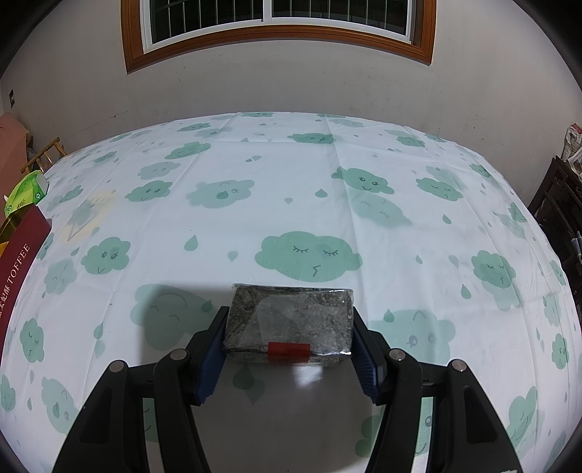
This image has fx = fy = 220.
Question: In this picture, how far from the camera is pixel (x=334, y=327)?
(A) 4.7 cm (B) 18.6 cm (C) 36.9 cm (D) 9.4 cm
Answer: D

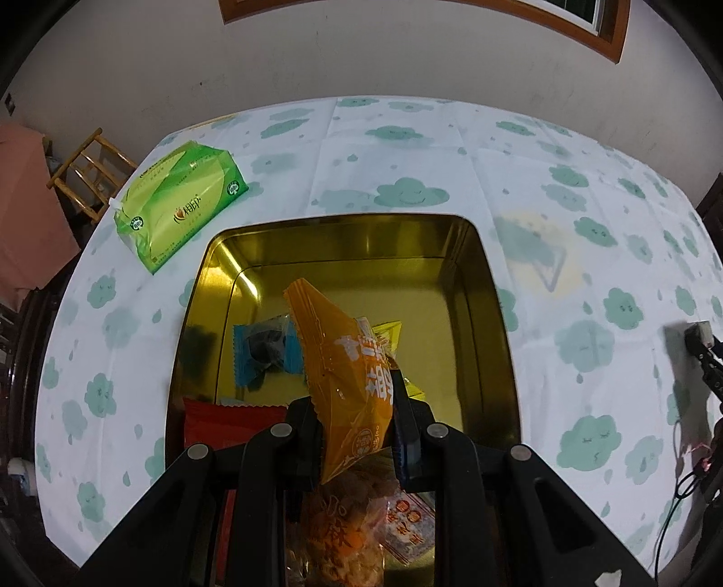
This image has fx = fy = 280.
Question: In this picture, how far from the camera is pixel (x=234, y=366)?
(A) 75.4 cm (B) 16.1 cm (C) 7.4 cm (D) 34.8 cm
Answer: B

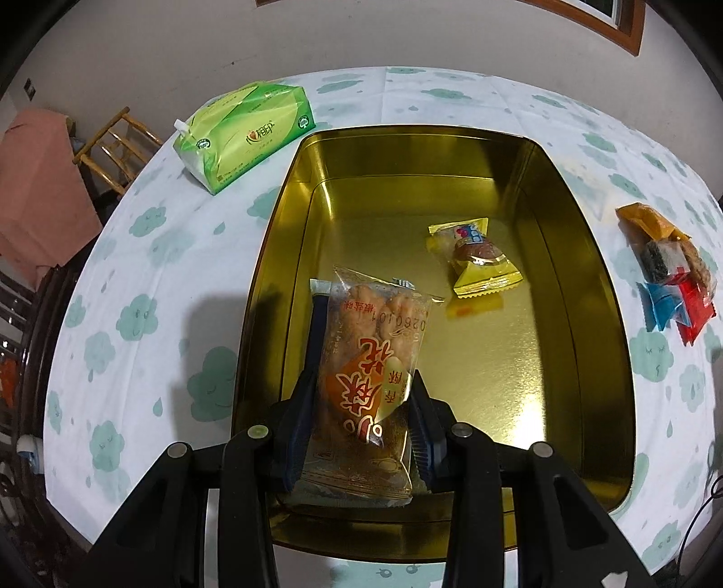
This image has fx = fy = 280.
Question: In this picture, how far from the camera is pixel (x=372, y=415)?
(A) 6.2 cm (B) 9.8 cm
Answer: B

